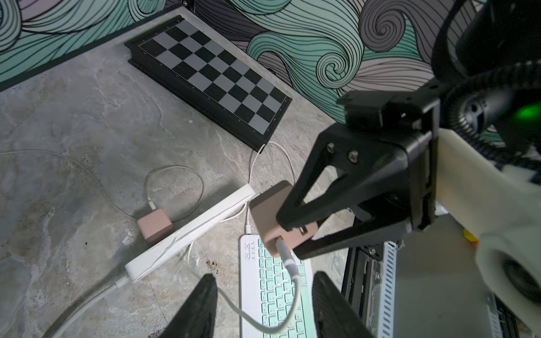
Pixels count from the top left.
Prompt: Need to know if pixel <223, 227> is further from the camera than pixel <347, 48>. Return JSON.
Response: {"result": false}

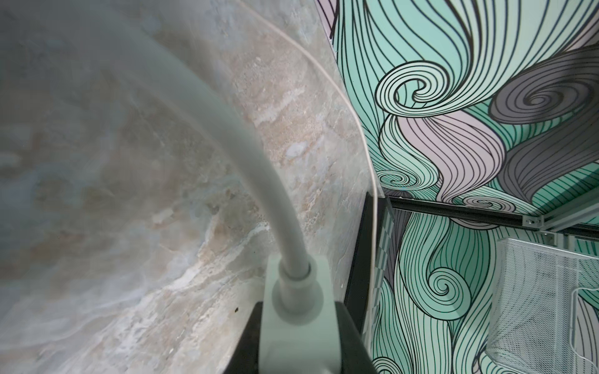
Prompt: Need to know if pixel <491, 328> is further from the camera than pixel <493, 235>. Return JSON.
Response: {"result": false}

